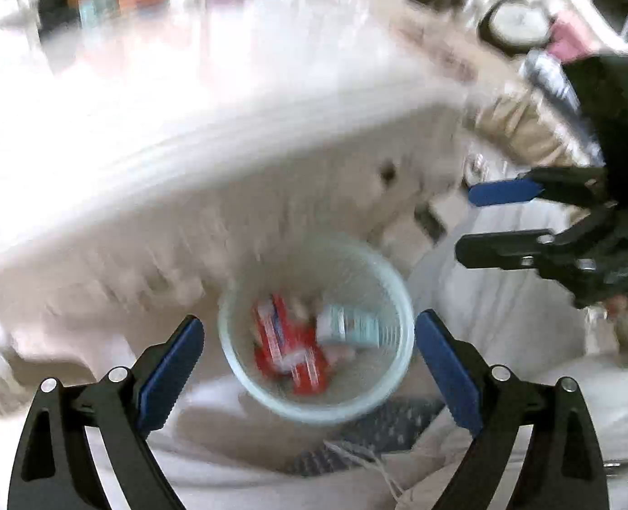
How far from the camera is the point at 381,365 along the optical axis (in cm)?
36.7

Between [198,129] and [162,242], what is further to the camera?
[162,242]

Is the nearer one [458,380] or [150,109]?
[458,380]

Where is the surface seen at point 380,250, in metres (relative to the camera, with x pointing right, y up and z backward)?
(0.150, 0.009, -0.619)

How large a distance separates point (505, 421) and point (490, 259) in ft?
0.301

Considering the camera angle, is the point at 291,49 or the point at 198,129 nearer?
the point at 198,129

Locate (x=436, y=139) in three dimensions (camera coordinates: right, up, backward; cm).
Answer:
(17.4, 16.2, -34.3)

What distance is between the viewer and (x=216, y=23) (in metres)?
0.208

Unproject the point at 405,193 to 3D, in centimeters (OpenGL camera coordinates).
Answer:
(15.8, 10.5, -45.4)

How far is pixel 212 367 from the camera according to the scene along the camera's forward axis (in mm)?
487

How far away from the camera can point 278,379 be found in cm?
39.0

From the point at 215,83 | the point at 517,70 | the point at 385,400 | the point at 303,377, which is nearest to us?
the point at 215,83

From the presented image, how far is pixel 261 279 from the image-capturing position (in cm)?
38.7

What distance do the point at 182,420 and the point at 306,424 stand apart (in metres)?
0.240

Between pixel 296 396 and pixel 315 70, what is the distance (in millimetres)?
389

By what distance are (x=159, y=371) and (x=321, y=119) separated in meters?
0.145

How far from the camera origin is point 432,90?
212 millimetres

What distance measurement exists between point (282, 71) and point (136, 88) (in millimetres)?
97

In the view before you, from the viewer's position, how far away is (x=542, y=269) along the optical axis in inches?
4.03

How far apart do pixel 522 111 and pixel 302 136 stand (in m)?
0.660

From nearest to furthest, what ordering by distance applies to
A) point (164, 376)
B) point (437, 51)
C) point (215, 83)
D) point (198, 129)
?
point (164, 376), point (198, 129), point (215, 83), point (437, 51)

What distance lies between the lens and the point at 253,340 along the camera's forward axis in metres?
0.382

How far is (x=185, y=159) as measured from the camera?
11.1 cm
